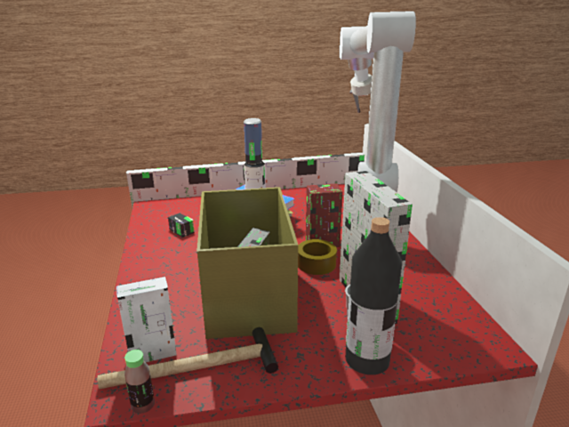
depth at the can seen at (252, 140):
1.39 m
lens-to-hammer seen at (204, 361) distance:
0.90 m
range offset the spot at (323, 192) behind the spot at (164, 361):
0.34 m
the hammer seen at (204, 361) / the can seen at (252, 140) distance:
0.71 m
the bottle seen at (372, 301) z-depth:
0.83 m
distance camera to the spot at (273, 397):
0.86 m
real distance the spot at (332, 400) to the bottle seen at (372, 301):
0.21 m
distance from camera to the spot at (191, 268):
1.25 m
